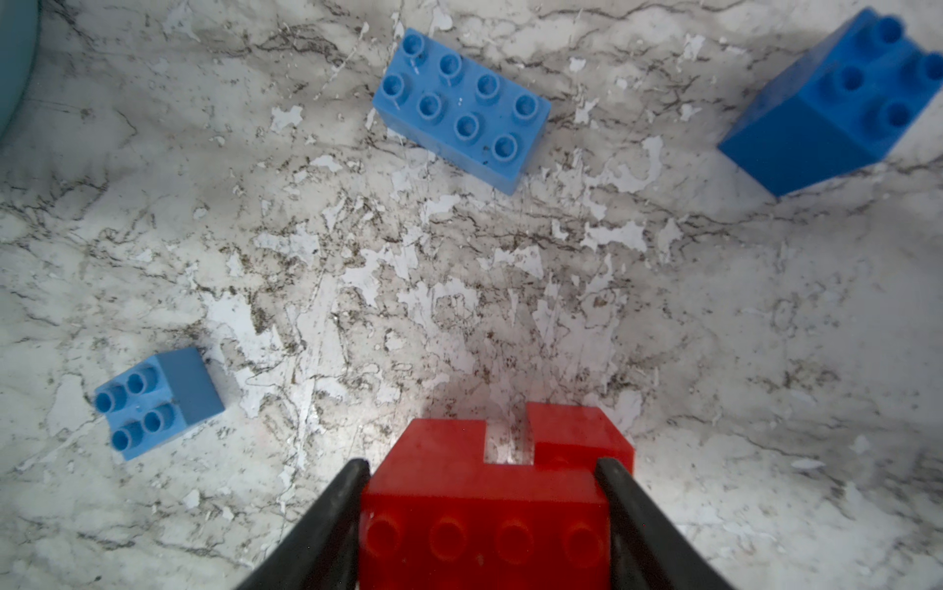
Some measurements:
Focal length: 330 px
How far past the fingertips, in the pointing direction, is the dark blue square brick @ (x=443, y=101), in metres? Estimated 0.08 m.
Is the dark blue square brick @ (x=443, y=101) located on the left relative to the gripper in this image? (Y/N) Y
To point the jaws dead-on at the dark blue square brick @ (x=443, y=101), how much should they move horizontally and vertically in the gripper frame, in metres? The alignment correction needed for the dark blue square brick @ (x=443, y=101) in the gripper's own frame is 0.01 m to the left and 0.09 m up.
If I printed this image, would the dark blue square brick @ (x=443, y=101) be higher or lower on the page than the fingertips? In the image, the dark blue square brick @ (x=443, y=101) appears higher than the fingertips.
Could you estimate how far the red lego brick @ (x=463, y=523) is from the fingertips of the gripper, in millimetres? About 29 mm from the red lego brick @ (x=463, y=523).
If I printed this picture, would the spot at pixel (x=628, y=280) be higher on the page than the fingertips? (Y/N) Y.
